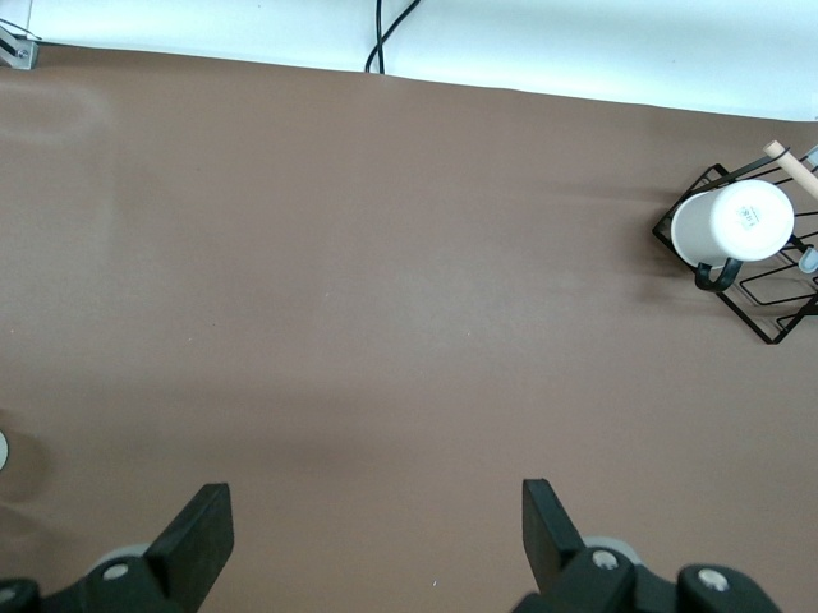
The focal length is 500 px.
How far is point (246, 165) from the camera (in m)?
0.65
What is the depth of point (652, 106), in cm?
67.2
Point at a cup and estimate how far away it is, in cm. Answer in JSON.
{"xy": [736, 224], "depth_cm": 51.6}
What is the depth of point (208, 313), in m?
0.64
